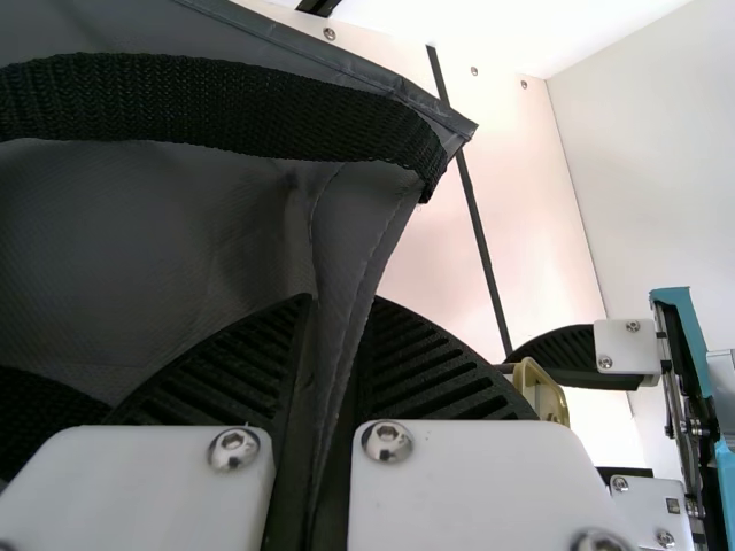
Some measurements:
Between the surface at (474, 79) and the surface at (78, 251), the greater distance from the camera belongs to the surface at (474, 79).
